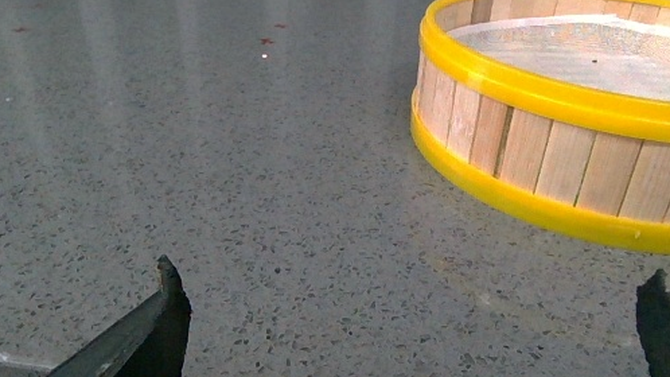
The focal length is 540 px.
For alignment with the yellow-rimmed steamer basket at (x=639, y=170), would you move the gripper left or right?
right
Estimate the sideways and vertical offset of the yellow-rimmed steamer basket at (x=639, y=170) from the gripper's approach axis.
right 4.1 inches / down 1.2 inches
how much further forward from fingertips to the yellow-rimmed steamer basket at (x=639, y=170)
4.4 inches
